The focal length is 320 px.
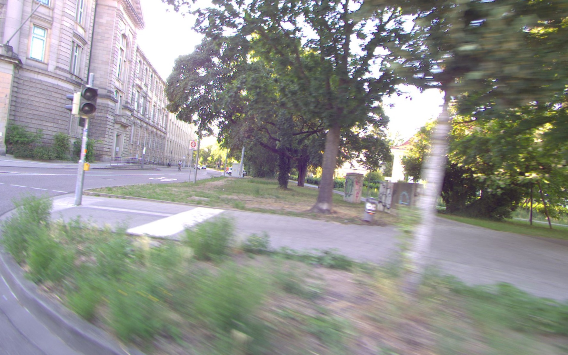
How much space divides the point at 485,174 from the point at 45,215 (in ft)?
76.2

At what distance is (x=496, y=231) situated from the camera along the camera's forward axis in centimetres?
1250

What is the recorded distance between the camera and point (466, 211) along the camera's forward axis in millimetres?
20373

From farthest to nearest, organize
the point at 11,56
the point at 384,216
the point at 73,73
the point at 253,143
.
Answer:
1. the point at 73,73
2. the point at 11,56
3. the point at 253,143
4. the point at 384,216

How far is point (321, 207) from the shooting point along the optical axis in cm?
1124

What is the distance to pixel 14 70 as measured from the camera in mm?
23520

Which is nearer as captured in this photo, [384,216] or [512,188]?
[384,216]

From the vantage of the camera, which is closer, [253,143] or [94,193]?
[94,193]

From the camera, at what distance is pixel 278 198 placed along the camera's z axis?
15.4 m

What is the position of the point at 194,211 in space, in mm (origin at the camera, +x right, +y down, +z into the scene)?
(-2754, 1001, 9739)

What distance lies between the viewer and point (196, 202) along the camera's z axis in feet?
37.7

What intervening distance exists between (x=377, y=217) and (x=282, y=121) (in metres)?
7.07

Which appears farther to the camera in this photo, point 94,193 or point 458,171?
point 458,171

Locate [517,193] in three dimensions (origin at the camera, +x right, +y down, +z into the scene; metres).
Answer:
(13.84, 0.94, 19.09)

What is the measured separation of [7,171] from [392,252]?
18286mm

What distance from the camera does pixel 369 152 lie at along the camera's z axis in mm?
16842

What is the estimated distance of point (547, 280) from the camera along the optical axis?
5888mm

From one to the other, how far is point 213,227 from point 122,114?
122ft

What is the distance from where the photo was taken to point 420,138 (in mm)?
22632

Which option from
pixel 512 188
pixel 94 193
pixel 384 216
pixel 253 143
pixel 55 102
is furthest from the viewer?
pixel 55 102

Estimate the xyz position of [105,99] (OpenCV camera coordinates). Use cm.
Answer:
(-1860, -784, 3297)

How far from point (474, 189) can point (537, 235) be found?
24.7ft

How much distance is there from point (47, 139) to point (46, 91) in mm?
3814
